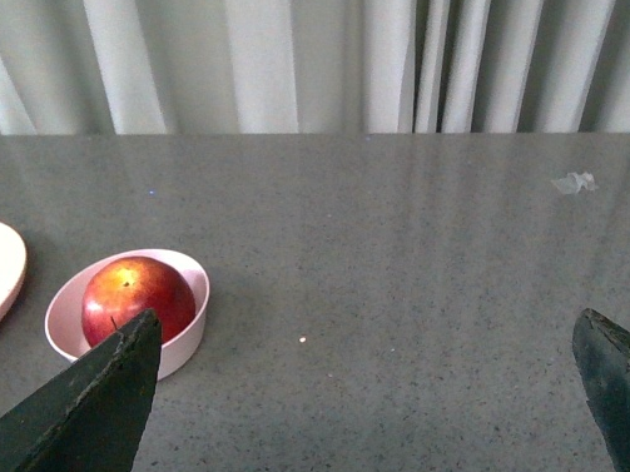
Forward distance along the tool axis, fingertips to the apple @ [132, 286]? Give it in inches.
~7.7 in

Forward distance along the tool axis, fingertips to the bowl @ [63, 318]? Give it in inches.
~8.2 in

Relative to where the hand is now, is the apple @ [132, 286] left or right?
left

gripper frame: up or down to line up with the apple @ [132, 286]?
down

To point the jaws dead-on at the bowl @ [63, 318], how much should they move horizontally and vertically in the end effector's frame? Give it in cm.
20.9 cm to the left; 19.0 cm down

